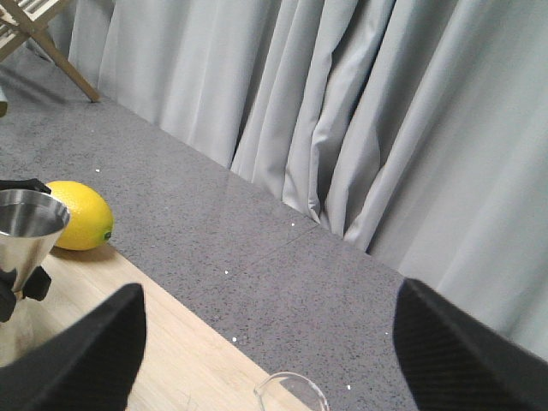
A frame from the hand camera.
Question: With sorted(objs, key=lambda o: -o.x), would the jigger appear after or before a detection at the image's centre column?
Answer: After.

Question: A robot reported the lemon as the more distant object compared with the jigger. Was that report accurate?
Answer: Yes.

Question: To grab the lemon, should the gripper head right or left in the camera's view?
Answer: Left.

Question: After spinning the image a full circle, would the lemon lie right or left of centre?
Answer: Left.

